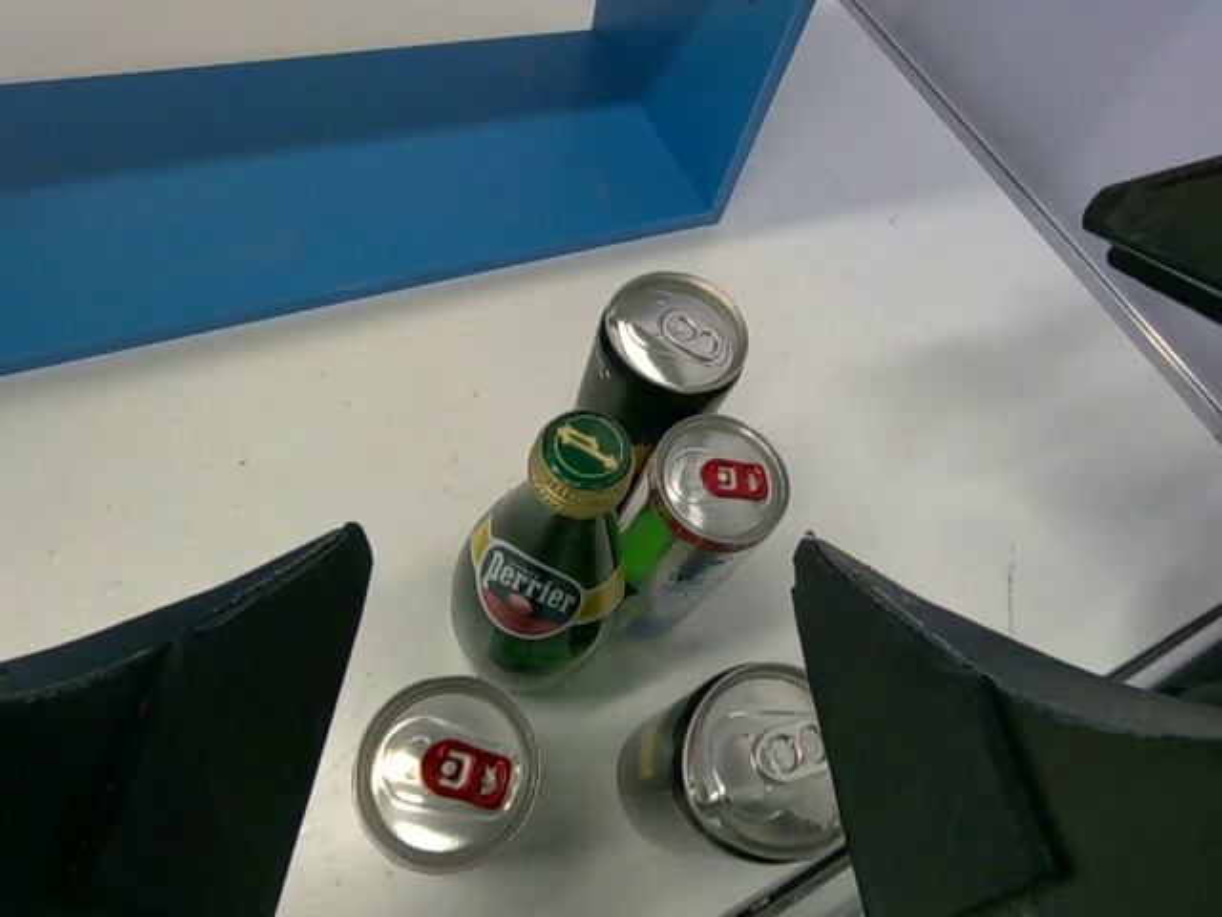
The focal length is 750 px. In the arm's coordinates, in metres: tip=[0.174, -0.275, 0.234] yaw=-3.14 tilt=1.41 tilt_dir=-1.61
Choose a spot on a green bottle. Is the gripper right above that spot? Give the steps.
Green bottle: at (537, 591)
Where the gripper would land: (476, 739)
Error right in the picture ≈ 0.005 m
Error up in the picture ≈ 0.025 m
Picture right, in the arm's axes = (cos(yaw), sin(yaw)) = (cos(-3.14), sin(-3.14)) = (-1.000, -0.002)
Picture up, in the arm's axes = (-sin(yaw), cos(yaw)) = (0.002, -1.000)
Move = error right × picture right + error up × picture up = 0.005 × (-1.000, -0.002) + 0.025 × (0.002, -1.000) = (-0.005, -0.025) m
New position = tip + move = (0.174, -0.275) + (-0.005, -0.025) = (0.169, -0.300) m
Length of the move = √((-0.005)² + (-0.025)²) = 0.025 m
Lined up (within 0.02 m)? 0.025 ≥ 0.02, so no
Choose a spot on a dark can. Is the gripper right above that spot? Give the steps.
Dark can: at (728, 774)
Where the gripper would land: (476, 739)
Error right in the picture ≈ 0.058 m
Error up in the picture ≈ -0.030 m
Picture right, in the arm's axes = (cos(yaw), sin(yaw)) = (cos(-3.14), sin(-3.14)) = (-1.000, -0.002)
Picture up, in the arm's axes = (-sin(yaw), cos(yaw)) = (0.002, -1.000)
Move = error right × picture right + error up × picture up = 0.058 × (-1.000, -0.002) + (-0.030) × (0.002, -1.000) = (-0.058, 0.030) m
New position = tip + move = (0.174, -0.275) + (-0.058, 0.030) = (0.116, -0.245) m
Length of the move = √((-0.058)² + 0.030²) = 0.065 m
Lined up (within 0.02 m)? 0.065 ≥ 0.02, so no
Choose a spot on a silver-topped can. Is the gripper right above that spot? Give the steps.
Silver-topped can: at (447, 759)
Where the gripper would land: (476, 739)
Error right in the picture ≈ -0.017 m
Error up in the picture ≈ -0.028 m
Picture right, in the arm's axes = (cos(yaw), sin(yaw)) = (cos(-3.14), sin(-3.14)) = (-1.000, -0.002)
Picture up, in the arm's axes = (-sin(yaw), cos(yaw)) = (0.002, -1.000)
Move = error right × picture right + error up × picture up = -0.017 × (-1.000, -0.002) + (-0.028) × (0.002, -1.000) = (0.017, 0.028) m
New position = tip + move = (0.174, -0.275) + (0.017, 0.028) = (0.191, -0.247) m
Length of the move = √(0.017² + 0.028²) = 0.033 m
Lined up (within 0.02 m)? 0.033 ≥ 0.02, so no
